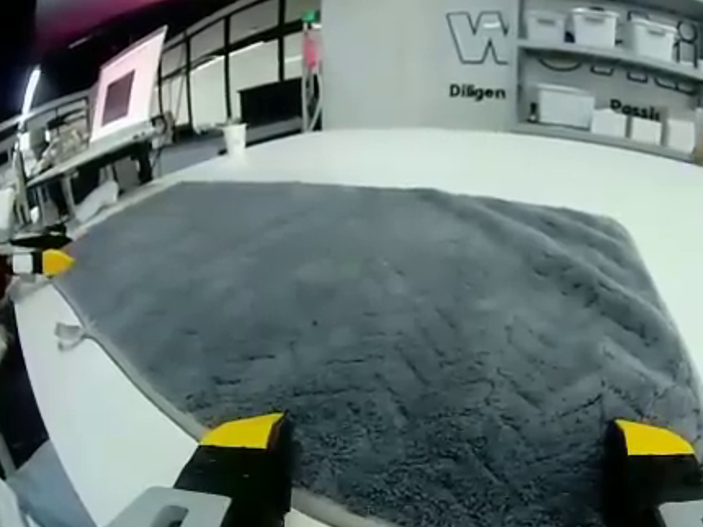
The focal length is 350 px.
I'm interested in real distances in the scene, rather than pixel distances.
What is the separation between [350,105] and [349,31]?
71.1 centimetres

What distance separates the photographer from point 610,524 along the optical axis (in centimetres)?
5.5

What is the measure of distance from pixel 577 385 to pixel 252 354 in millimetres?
151

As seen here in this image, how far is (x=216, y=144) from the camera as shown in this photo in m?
2.235

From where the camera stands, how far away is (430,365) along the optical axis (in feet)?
0.469

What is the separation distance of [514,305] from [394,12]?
308.1 centimetres

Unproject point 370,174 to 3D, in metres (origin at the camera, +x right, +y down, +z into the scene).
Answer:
(0.024, -0.129, 0.491)

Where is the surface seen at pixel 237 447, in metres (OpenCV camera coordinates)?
(-0.038, 0.055, 0.092)

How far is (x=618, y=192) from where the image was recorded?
36.0 centimetres

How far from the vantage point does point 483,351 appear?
0.476 feet

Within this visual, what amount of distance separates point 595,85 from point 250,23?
13.377 feet

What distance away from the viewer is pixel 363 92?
9.301 feet

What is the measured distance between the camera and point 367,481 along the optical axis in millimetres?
98

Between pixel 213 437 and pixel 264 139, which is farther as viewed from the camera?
pixel 264 139

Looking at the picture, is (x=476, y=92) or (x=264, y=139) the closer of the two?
(x=476, y=92)

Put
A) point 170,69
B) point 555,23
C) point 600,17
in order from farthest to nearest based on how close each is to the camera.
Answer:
point 170,69, point 555,23, point 600,17

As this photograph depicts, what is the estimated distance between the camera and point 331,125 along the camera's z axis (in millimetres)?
3117

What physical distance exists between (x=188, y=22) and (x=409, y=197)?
567.0 centimetres

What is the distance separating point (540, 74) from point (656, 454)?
9.239ft

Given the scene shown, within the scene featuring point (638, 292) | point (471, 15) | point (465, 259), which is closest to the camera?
point (638, 292)

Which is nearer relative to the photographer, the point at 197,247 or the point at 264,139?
the point at 197,247

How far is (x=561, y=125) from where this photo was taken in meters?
1.838

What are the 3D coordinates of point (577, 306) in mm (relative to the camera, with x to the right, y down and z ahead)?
(123, 25, 160)
